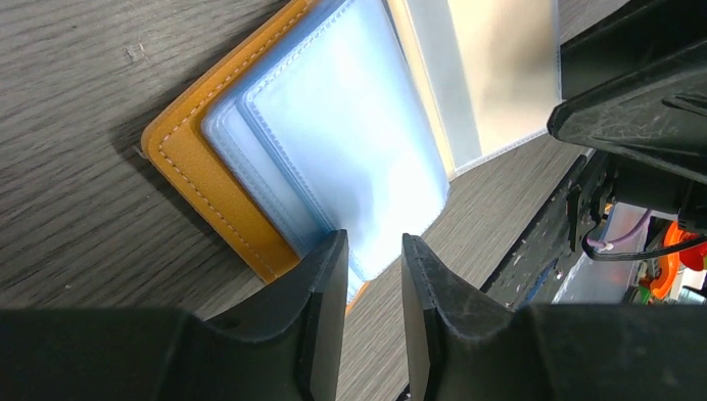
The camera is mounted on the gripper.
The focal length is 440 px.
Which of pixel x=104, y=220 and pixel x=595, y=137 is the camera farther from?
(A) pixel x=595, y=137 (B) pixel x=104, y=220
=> A
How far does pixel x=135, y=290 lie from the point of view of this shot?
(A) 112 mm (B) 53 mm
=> A
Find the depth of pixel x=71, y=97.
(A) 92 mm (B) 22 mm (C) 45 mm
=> A
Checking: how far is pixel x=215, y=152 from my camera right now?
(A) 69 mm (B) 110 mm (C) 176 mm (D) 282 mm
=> B
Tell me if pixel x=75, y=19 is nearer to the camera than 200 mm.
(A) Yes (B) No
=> A
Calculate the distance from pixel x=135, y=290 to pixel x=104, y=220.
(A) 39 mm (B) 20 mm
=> B
